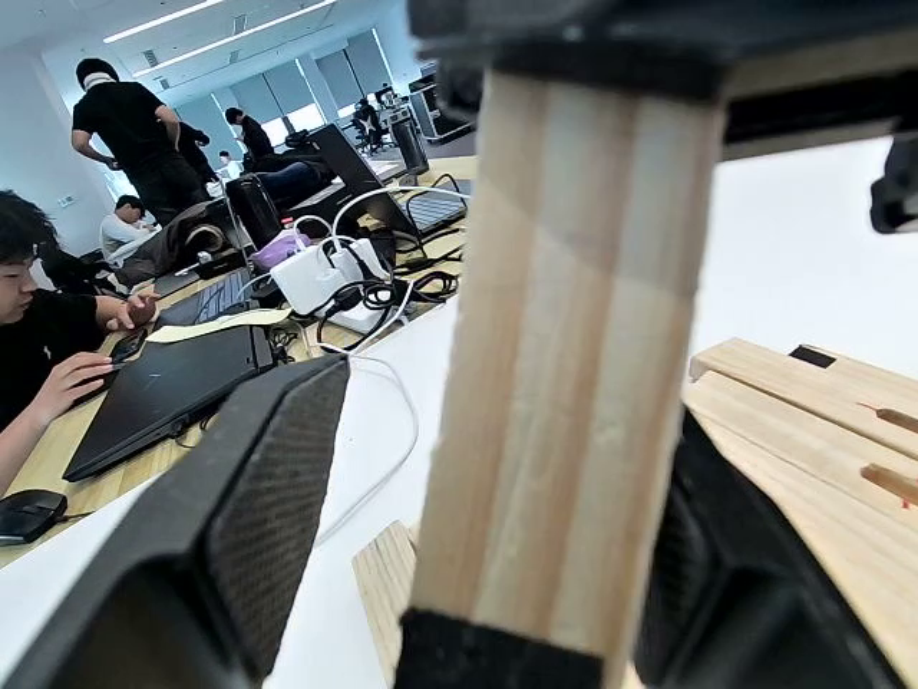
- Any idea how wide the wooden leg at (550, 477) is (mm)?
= 28
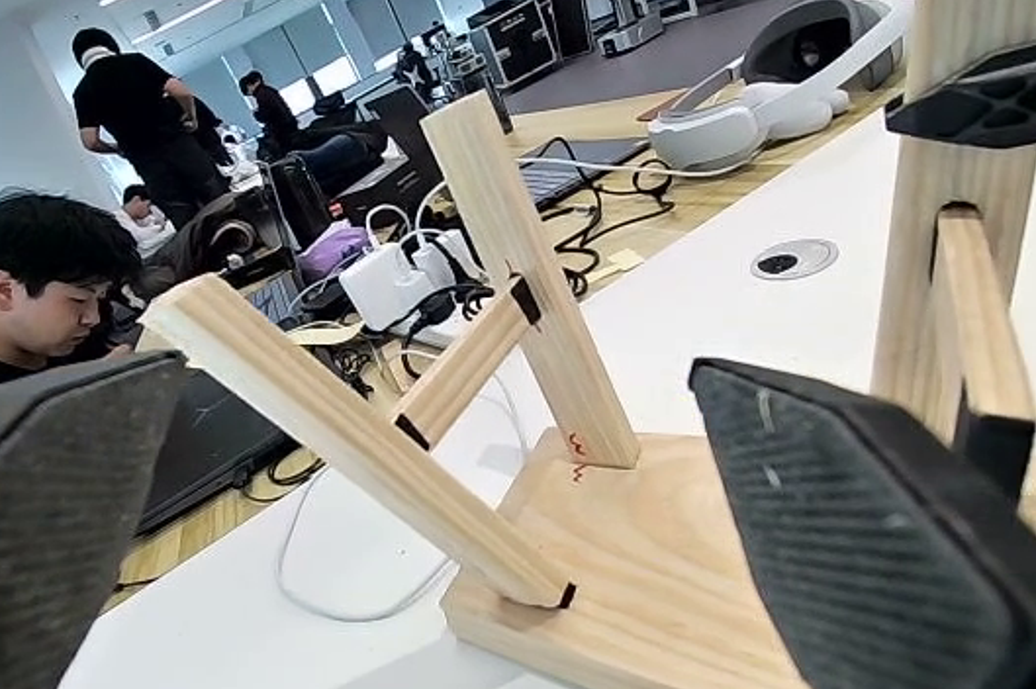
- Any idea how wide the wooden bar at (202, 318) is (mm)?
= 25
